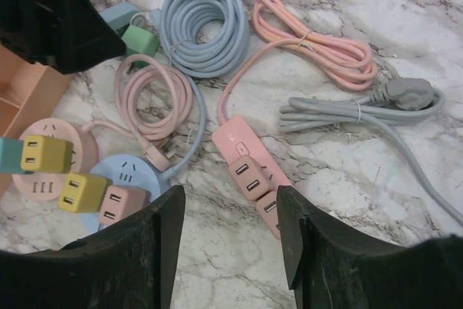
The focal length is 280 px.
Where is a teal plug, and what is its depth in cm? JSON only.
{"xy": [2, 151], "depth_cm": 31.2}
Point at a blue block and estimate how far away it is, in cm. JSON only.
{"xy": [118, 14], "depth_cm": 35.1}
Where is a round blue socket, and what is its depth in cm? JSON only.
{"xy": [129, 170], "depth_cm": 32.8}
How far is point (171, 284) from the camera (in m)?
0.115
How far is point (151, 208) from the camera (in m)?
0.108
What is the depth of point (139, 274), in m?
0.079
